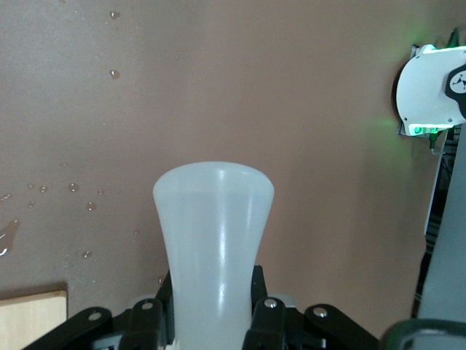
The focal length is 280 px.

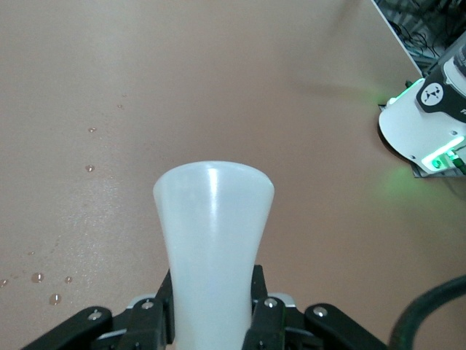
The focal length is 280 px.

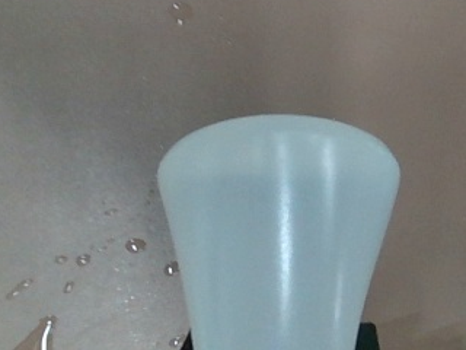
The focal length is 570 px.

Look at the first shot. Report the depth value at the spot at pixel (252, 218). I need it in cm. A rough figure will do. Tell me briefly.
14 centimetres, roughly.
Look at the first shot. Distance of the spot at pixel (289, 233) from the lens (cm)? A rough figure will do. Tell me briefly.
The camera is 52 centimetres from the spot at pixel (289, 233).
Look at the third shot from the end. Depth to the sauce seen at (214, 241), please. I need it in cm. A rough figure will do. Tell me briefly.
Maybe 13 centimetres.
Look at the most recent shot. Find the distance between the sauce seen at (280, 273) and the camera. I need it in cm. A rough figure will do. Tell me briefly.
Close to 13 centimetres.
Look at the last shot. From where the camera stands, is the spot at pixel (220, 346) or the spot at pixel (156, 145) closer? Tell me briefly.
The spot at pixel (220, 346), I think.
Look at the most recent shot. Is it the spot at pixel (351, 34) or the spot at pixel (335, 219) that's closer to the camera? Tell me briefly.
Looks like the spot at pixel (335, 219).
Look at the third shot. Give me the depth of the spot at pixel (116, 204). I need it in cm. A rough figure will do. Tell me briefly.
The spot at pixel (116, 204) sits about 34 centimetres away.
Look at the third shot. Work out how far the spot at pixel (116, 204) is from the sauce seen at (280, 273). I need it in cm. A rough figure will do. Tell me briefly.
approx 22 centimetres
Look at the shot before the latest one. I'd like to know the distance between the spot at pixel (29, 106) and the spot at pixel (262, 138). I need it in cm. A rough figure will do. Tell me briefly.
Roughly 36 centimetres in a straight line.
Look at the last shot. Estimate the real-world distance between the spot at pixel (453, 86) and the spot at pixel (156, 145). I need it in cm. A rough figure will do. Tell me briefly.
Just about 20 centimetres.
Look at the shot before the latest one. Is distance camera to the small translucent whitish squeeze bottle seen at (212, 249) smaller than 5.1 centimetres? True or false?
False.
